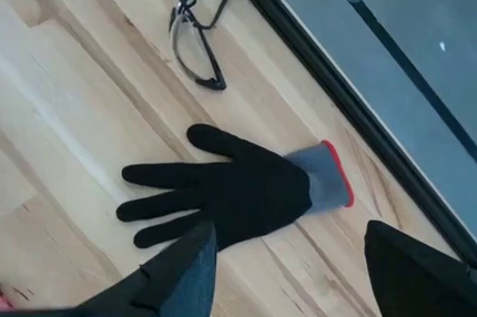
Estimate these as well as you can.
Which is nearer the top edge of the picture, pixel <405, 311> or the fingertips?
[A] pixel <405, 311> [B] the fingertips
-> B
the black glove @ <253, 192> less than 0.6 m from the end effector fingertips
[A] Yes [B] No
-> A
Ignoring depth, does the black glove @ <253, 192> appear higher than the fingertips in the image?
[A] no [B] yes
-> B
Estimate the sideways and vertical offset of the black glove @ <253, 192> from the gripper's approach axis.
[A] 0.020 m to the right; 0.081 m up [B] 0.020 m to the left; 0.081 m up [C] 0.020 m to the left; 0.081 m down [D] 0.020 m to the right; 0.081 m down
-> C
